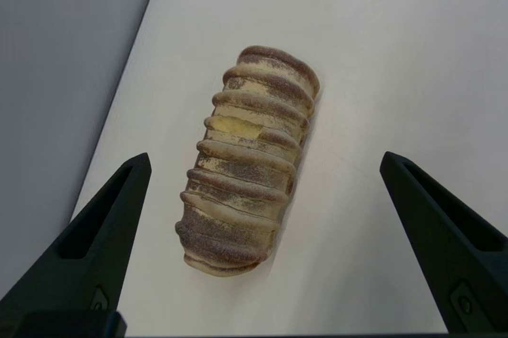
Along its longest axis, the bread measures fifteen centimetres.
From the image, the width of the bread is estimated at seven centimetres.
